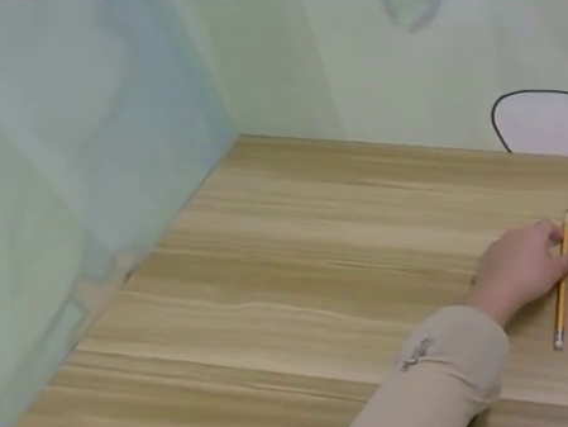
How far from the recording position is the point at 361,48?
0.639m

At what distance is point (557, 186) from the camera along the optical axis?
0.614m

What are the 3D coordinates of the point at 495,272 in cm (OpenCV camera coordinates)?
(16.0, 5.6, 48.0)

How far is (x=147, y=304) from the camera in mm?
664

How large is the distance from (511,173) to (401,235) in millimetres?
144

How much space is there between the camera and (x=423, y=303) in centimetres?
57.8

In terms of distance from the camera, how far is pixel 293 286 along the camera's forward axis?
628mm

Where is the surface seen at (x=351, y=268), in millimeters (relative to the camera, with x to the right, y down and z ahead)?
(62, 59, 621)

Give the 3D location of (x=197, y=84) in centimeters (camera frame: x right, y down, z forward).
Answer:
(-9.0, -15.2, 71.5)

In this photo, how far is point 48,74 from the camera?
0.552m

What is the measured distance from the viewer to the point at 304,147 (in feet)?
2.453

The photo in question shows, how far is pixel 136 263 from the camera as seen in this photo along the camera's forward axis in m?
0.692

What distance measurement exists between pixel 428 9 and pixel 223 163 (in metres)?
0.316

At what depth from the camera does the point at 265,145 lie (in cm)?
76.5

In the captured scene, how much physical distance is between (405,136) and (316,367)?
0.960 ft
